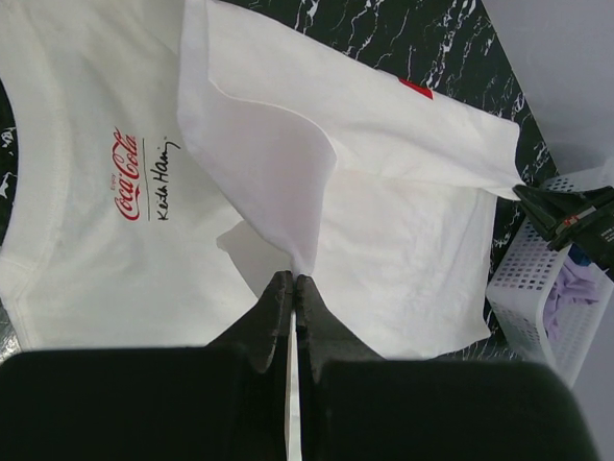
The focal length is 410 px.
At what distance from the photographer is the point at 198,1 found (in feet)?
0.943

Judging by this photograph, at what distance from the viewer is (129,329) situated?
30.9 cm

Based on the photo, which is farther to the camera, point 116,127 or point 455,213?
point 455,213

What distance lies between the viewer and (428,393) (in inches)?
1.26

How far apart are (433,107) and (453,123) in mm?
53

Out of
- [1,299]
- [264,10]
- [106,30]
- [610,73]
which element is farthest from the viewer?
[610,73]

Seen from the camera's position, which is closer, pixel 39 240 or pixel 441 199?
pixel 39 240

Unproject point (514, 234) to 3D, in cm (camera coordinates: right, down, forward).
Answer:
(36.3, 0.6, 71.3)

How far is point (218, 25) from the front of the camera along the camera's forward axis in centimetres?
31.7

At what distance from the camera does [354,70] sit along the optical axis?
42.1cm

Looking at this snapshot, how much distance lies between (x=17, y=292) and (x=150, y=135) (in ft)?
0.451

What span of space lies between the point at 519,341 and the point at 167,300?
0.615 meters

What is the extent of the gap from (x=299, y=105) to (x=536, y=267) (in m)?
0.473

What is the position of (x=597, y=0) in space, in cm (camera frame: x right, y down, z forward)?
(34.8, -27.5, 48.8)

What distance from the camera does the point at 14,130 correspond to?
0.249 meters

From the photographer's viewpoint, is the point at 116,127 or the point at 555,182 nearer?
the point at 116,127

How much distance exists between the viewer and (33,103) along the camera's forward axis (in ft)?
0.827

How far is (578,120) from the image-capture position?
66.6 cm

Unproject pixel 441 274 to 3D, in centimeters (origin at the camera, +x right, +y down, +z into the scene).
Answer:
(19.1, 6.3, 57.9)

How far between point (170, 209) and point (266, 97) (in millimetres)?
128

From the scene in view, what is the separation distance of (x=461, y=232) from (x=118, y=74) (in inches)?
19.36

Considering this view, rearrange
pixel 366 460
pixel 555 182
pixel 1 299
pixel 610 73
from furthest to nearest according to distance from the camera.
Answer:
pixel 555 182 → pixel 610 73 → pixel 1 299 → pixel 366 460

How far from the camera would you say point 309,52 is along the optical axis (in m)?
0.380
